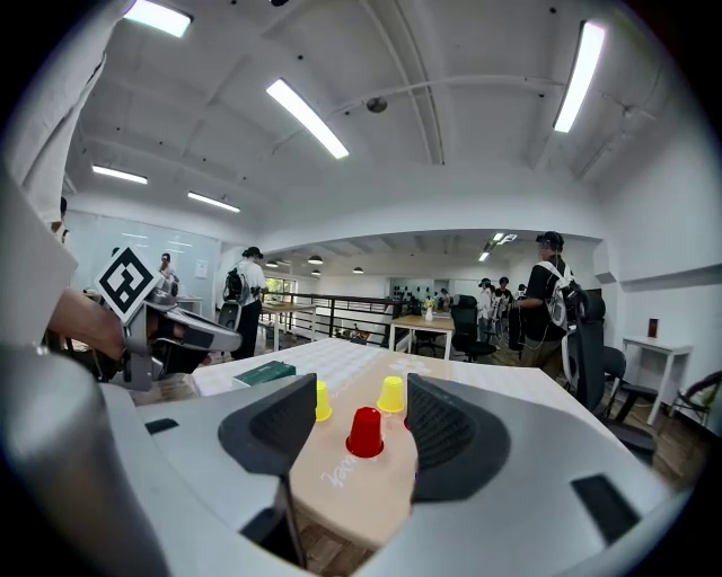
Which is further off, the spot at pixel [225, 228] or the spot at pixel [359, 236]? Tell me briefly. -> The more distant is the spot at pixel [225, 228].
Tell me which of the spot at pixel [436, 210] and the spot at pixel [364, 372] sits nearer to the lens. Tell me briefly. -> The closer one is the spot at pixel [364, 372].
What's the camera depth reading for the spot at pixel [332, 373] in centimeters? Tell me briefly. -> Depth: 51 cm.
